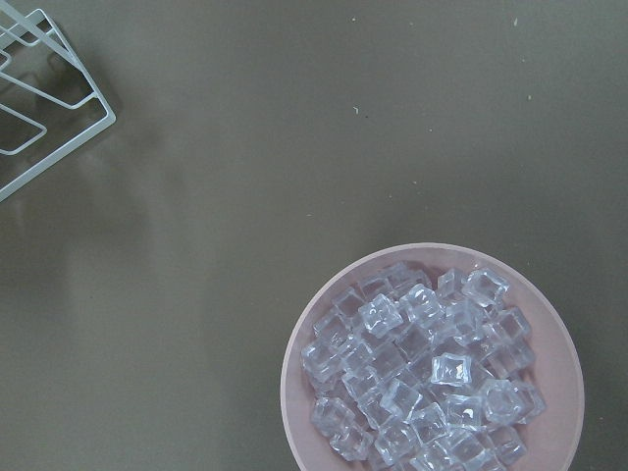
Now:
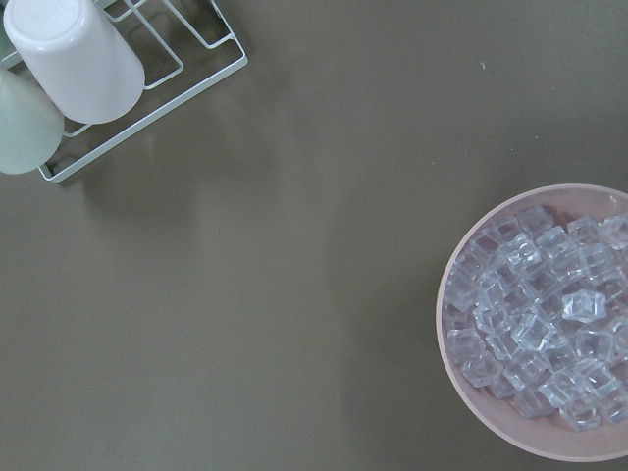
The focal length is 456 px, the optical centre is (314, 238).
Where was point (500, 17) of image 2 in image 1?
[373, 59]
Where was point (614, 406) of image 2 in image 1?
out of view
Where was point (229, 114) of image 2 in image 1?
[98, 174]
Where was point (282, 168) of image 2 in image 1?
[153, 227]
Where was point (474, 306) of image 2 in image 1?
[342, 372]
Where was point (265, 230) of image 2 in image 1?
[138, 293]
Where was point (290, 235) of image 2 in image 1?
[164, 298]
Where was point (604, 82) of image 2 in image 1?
[484, 121]
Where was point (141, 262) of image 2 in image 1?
[12, 333]
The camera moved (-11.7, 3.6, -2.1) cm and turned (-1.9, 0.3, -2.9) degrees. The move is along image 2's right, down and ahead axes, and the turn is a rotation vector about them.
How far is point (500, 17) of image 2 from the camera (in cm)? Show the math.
Same point in image 1: (373, 59)
Lens distortion: small
Without the rotation = (373, 59) rotated by (1.9, -0.3, 2.9) degrees = (381, 45)
Shift in x = 381 − 500 = -119 px
Pixels from centre = 381 − 314 = 67 px
Depth = (focal length × move right − pixels from centre × move ahead) ÷ shift = (456 × (-11.7) − 67 × (-2.1)) ÷ (-119) = (-5335.2 − (-140.7)) ÷ (-119) = -5194.5 ÷ (-119) = 43.7 cm
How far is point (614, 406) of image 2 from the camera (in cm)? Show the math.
Same point in image 1: out of view, so can't triangulate
Estimated depth ≈ 35.0 cm
